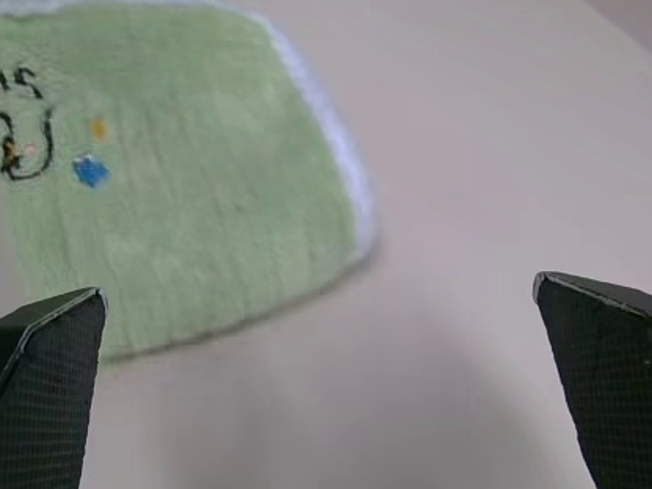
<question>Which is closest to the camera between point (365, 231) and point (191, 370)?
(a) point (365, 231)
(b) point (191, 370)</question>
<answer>b</answer>
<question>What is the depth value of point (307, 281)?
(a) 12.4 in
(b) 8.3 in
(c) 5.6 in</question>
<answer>b</answer>
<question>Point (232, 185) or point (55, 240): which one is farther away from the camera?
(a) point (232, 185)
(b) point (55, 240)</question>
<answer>a</answer>
